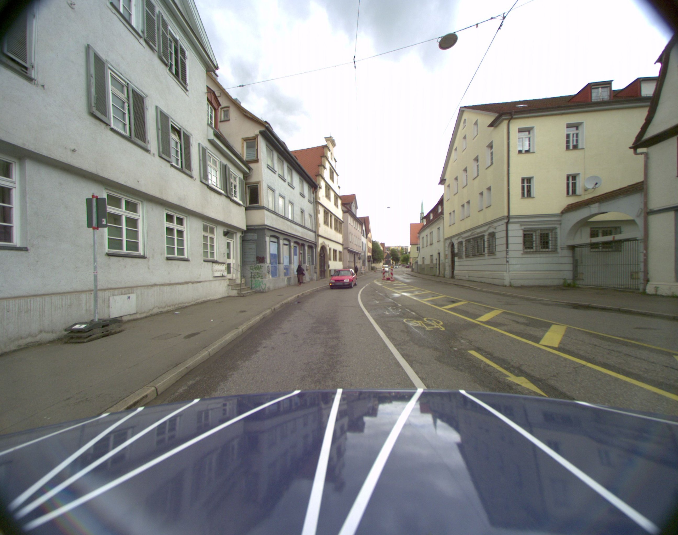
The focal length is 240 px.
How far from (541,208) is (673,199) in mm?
5542

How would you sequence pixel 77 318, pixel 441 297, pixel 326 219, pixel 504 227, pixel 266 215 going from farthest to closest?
pixel 326 219 → pixel 504 227 → pixel 266 215 → pixel 441 297 → pixel 77 318

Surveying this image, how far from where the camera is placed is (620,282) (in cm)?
1448

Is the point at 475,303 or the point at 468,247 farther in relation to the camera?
the point at 468,247

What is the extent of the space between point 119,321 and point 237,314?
2.97 meters

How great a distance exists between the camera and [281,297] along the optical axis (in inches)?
486

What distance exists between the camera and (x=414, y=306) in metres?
9.79

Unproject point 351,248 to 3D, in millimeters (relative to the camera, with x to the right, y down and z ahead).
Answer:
(1895, -3555, 38806)

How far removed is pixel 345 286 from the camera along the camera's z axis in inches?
685

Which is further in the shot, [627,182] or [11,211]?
[627,182]

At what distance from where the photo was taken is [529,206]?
49.0 ft

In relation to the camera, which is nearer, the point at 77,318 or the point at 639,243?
the point at 77,318

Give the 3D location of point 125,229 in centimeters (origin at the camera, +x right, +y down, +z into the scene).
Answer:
(-604, -115, 670)

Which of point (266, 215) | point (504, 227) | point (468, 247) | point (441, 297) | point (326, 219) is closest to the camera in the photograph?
point (441, 297)

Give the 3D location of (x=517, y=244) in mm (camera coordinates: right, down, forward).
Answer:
(11357, -1658, 15230)

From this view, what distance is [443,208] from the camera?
2954cm

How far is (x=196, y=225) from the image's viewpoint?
31.2 ft

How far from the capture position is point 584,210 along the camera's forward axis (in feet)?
44.0

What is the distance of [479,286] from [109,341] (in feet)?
62.1

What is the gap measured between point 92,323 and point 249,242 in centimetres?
918

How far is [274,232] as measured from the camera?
15.0 meters

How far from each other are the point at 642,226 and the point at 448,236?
51.0 feet

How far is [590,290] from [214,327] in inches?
746
